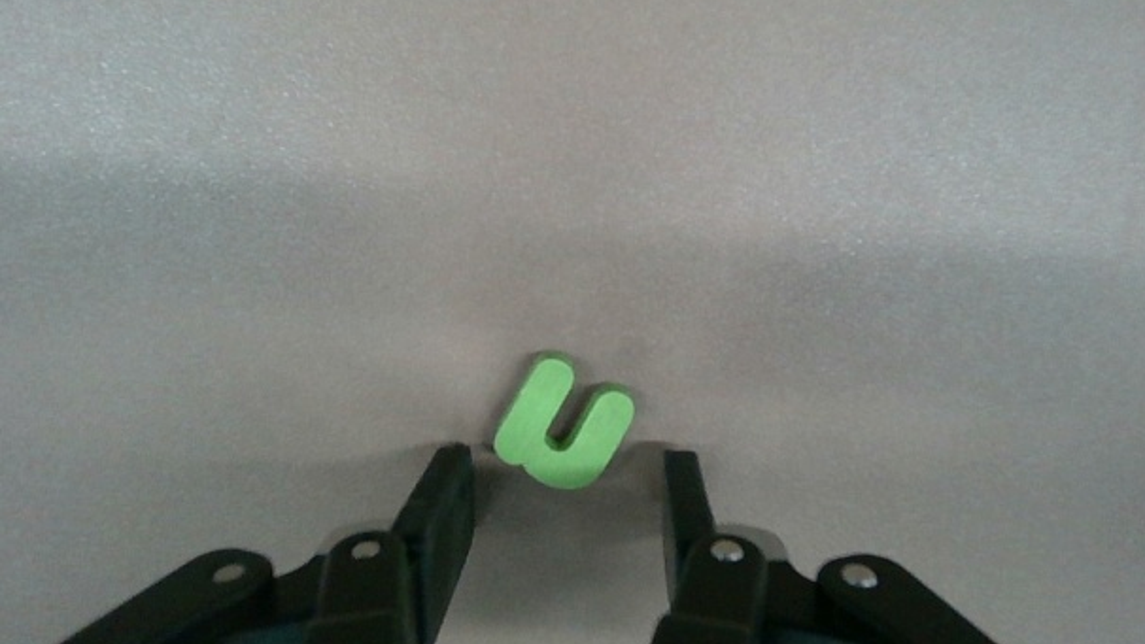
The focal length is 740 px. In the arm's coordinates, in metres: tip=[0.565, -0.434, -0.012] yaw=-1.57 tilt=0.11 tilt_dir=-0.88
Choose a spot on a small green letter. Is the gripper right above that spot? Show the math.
Small green letter: at (573, 463)
Going straight down, the gripper lands at: (564, 517)
Offset right in the picture ≈ 0.002 m
Offset up in the picture ≈ 0.017 m
Picture right, in the arm's axes = (cos(yaw), sin(yaw)) = (cos(-1.57), sin(-1.57)) = (0.001, -1.000)
Picture up, in the arm's axes = (-sin(yaw), cos(yaw)) = (1.000, 0.001)
Move = offset right × picture right + offset up × picture up = 0.002 × (0.001, -1.000) + 0.017 × (1.000, 0.001) = (0.017, -0.002) m
Target = tip + move = (0.565, -0.434) + (0.017, -0.002) = (0.582, -0.436) m
Length of the move = √(0.017² + (-0.002)²) = 0.017 m
Lined up (within 0.02 m)? 0.017 < 0.02, so yes
